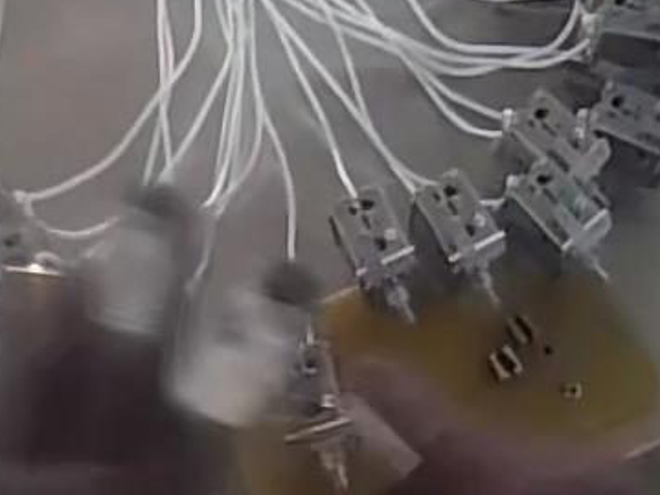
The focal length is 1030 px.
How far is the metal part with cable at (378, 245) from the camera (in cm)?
40.4
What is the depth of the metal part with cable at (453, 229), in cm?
40.6
